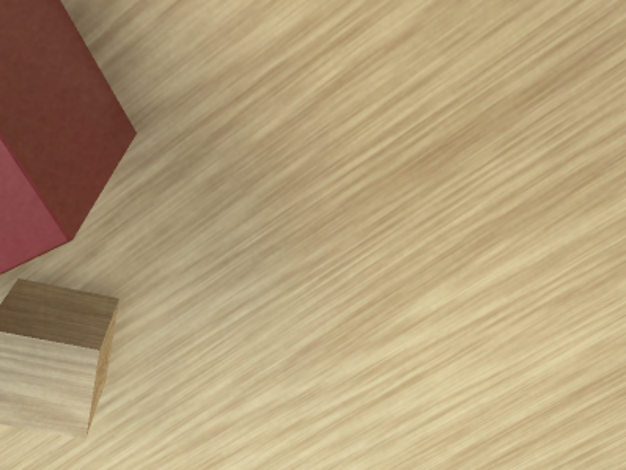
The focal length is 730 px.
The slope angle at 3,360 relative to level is 0°.
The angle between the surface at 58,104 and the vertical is 0°.
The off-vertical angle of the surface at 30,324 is 0°.
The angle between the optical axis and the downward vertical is 23°.
